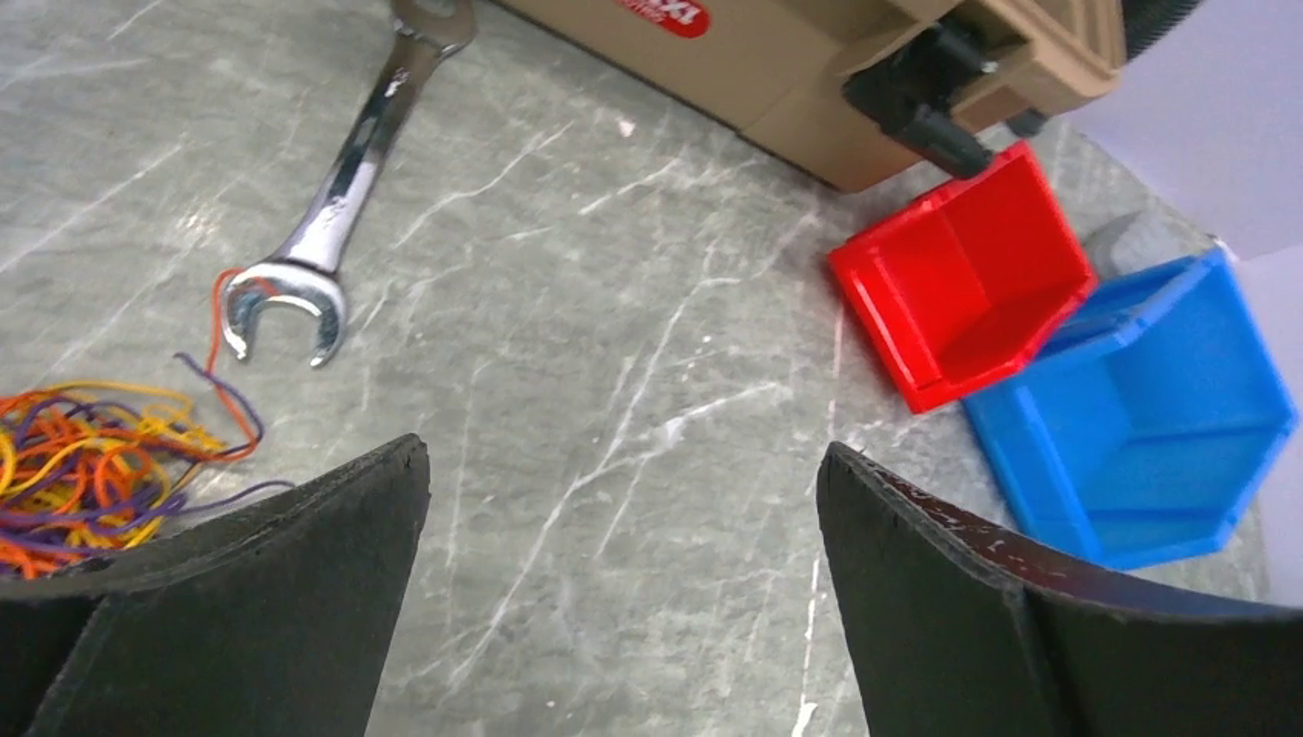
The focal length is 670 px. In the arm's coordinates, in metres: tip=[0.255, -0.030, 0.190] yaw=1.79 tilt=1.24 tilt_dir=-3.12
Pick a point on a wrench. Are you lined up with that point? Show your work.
Wrench: at (291, 280)
Where the gripper would land if lowered vertically: (441, 511)
Offset right in the image ≈ -0.076 m
Offset up in the image ≈ 0.093 m
Image right, in the arm's axes = (cos(yaw), sin(yaw)) = (cos(1.79), sin(1.79)) = (-0.217, 0.976)
Image up, in the arm's axes = (-sin(yaw), cos(yaw)) = (-0.976, -0.217)
Move = offset right × image right + offset up × image up = -0.076 × (-0.217, 0.976) + 0.093 × (-0.976, -0.217) = (-0.074, -0.094) m
Target = tip + move = (0.255, -0.030) + (-0.074, -0.094) = (0.181, -0.124) m
Length of the move = √((-0.074)² + (-0.094)²) = 0.120 m
Lined up (within 0.02 m)? 0.120 ≥ 0.02, so no
